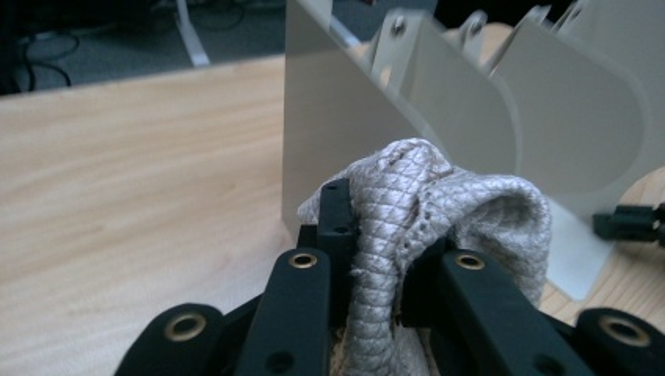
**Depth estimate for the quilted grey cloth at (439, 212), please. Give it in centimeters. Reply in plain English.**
The quilted grey cloth at (439, 212) is at a depth of 8.3 cm.

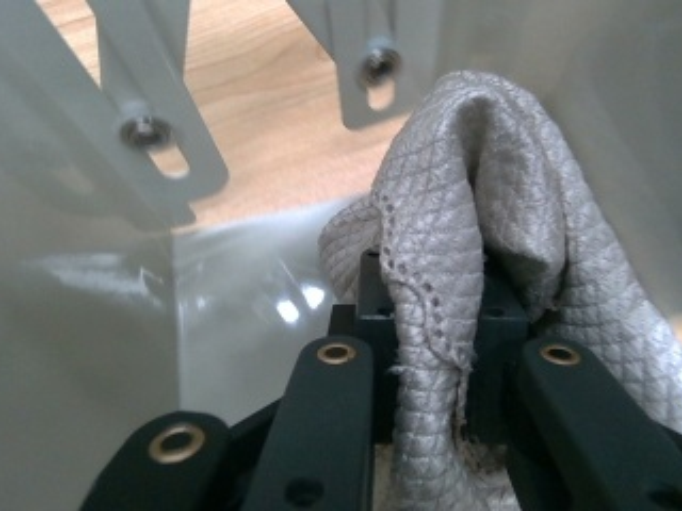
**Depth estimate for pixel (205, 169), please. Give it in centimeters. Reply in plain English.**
Pixel (205, 169) is at a depth of 14.1 cm.

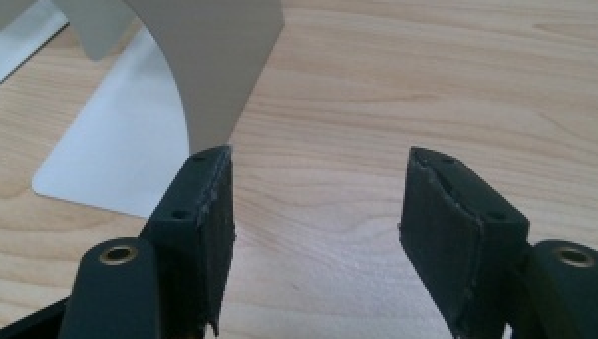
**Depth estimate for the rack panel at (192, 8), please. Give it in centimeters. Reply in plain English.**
The rack panel at (192, 8) is at a depth of 16.6 cm.

